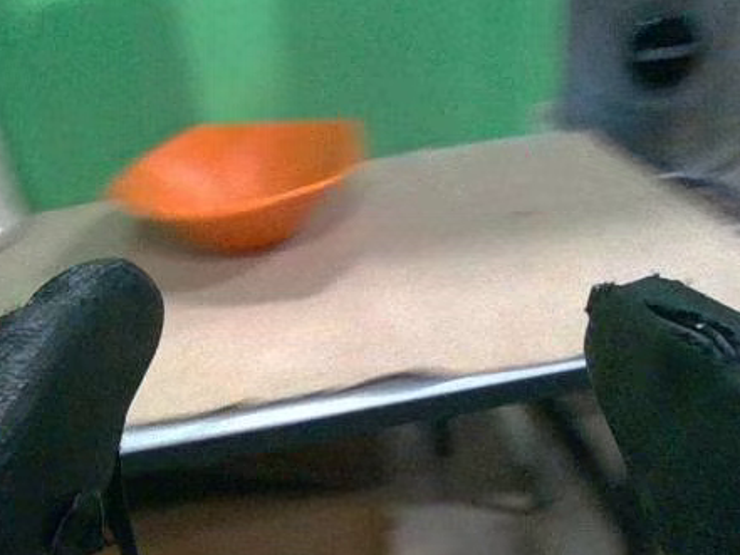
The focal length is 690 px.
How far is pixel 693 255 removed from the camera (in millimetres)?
441

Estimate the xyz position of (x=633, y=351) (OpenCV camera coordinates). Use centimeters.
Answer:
(3.3, 0.9, 8.9)

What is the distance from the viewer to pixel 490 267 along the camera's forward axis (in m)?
0.448

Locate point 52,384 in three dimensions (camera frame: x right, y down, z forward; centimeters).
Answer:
(-3.2, 1.1, 6.7)

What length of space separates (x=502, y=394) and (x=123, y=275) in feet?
0.917

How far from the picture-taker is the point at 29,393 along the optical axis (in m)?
0.064

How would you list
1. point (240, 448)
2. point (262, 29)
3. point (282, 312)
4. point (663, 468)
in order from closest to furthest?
point (663, 468)
point (240, 448)
point (282, 312)
point (262, 29)

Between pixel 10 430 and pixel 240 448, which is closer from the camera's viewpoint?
pixel 10 430

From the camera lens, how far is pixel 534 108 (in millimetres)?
652

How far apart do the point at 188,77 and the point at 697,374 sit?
1.858 ft

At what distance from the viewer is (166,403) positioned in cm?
35.5

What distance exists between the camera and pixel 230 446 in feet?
1.082

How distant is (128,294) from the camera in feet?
0.289

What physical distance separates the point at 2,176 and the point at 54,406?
571 millimetres

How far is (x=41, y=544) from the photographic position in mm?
65

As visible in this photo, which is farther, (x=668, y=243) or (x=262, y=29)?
(x=262, y=29)

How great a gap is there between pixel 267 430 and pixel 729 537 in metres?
0.278

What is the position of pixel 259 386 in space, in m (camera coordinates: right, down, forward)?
(-0.058, 0.057, 0.359)

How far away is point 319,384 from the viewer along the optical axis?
0.356 meters

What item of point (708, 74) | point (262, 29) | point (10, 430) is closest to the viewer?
point (10, 430)

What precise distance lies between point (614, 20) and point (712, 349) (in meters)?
0.926

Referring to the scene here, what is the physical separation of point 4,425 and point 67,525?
0.017 meters

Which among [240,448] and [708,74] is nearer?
[240,448]
